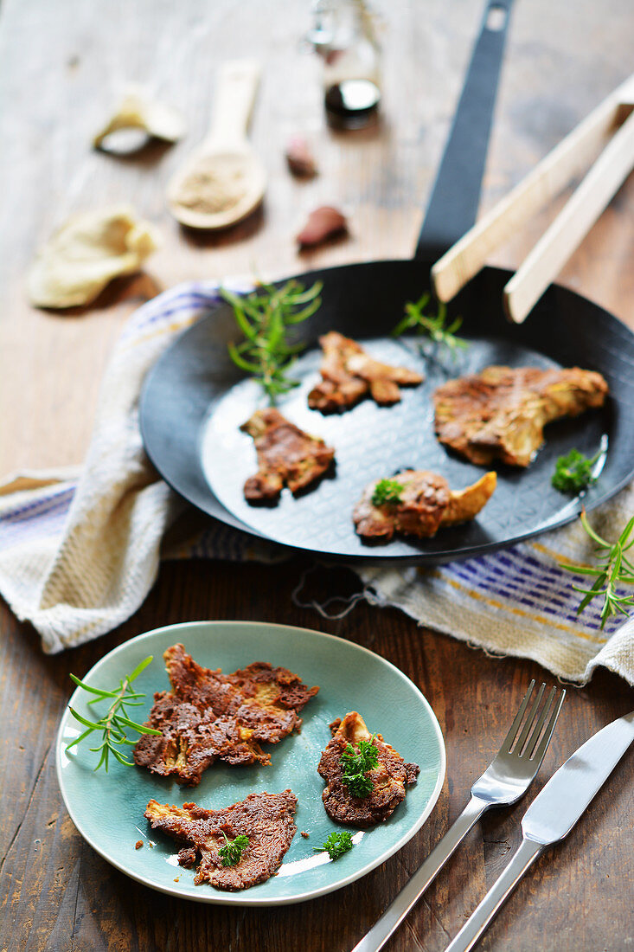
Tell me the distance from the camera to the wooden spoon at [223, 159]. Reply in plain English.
Its depth is about 99.7 cm.

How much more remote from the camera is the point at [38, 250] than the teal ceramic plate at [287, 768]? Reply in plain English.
Roughly 31.4 cm farther from the camera.

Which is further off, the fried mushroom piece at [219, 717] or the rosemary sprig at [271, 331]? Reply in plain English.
The rosemary sprig.

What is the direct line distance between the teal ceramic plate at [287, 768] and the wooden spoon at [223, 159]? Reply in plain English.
Just about 53.2 cm.

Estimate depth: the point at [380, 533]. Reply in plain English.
The camera is 72.4 cm from the point at [380, 533].

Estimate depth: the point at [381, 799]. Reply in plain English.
Approximately 62.2 cm.

